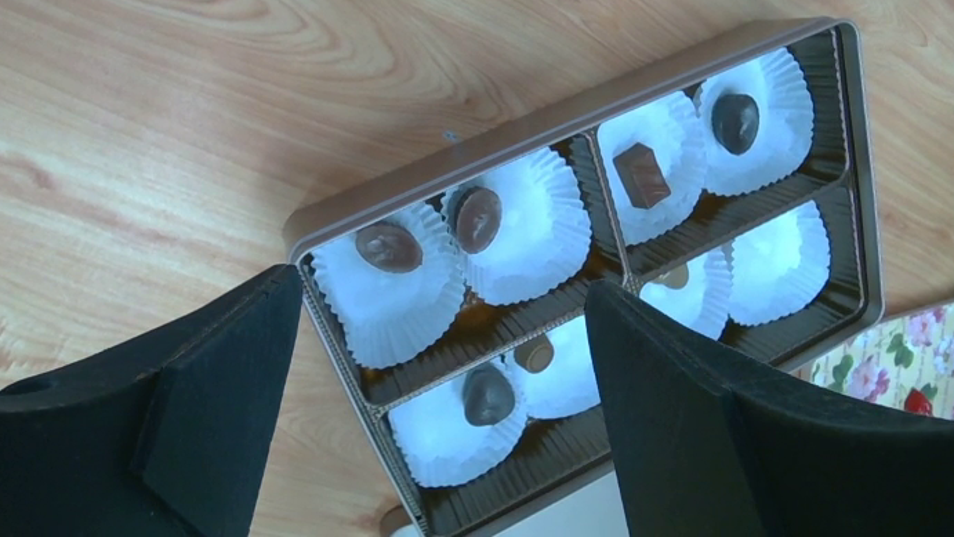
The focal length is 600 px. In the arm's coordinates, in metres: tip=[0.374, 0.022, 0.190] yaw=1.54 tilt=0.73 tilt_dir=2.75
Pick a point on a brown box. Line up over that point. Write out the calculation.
Brown box: at (561, 457)
Going straight down, the gripper lands at: (346, 181)
Gap right in the picture ≈ 0.122 m
Gap up in the picture ≈ -0.168 m
Picture right, in the arm's axes = (cos(yaw), sin(yaw)) = (cos(1.54), sin(1.54)) = (0.031, 1.000)
Picture up, in the arm's axes = (-sin(yaw), cos(yaw)) = (-1.000, 0.031)
Move = gap right * picture right + gap up * picture up = 0.122 * (0.031, 1.000) + (-0.168) * (-1.000, 0.031) = (0.172, 0.117) m
New position = tip + move = (0.374, 0.022) + (0.172, 0.117) = (0.546, 0.139) m
Length of the move = sqrt(0.172^2 + 0.117^2) = 0.208 m
Lined up before moving (within 0.02 m)? 0.208 >= 0.02, so no
